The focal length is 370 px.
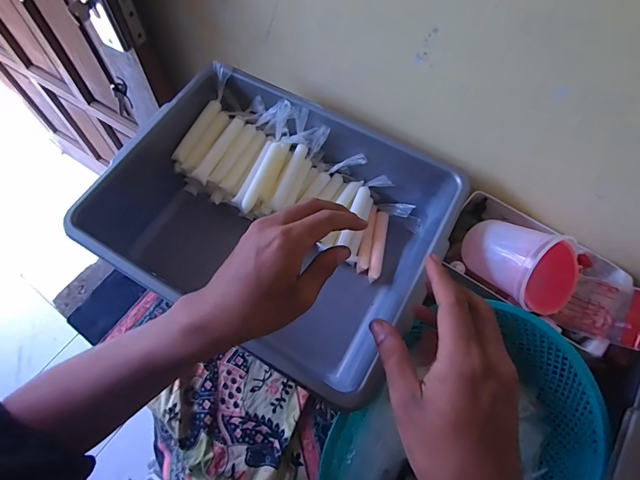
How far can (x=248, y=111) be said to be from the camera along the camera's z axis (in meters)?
0.537

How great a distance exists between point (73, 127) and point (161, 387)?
3.374 feet

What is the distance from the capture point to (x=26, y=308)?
1.098 metres

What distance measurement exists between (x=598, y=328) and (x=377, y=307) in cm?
23.1

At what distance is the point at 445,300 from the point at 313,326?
0.866ft

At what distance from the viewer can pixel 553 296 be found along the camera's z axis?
42.1 centimetres

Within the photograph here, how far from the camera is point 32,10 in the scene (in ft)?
2.044

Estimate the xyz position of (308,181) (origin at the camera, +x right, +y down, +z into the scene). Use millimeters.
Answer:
(-18, -81, 522)

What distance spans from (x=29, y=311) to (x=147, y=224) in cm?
91.9

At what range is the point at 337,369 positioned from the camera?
45.8 cm

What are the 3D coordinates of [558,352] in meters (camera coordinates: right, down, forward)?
(0.244, 0.115, 0.404)

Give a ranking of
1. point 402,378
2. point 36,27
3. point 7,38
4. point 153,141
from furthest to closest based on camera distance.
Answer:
point 7,38 → point 36,27 → point 153,141 → point 402,378

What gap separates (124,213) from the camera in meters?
0.469

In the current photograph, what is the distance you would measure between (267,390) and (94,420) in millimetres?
201

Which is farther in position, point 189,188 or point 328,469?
point 189,188

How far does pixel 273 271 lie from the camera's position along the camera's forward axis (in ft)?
0.899

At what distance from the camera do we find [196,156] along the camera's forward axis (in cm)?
50.3

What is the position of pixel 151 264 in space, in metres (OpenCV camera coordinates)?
(-0.248, 0.035, 0.532)

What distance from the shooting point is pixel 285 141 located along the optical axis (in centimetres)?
51.3

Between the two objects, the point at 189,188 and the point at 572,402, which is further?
the point at 189,188

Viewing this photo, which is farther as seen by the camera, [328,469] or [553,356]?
[553,356]

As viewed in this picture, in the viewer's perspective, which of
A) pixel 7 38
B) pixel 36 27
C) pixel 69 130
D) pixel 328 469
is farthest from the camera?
pixel 69 130

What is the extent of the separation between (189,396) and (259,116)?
0.375 m
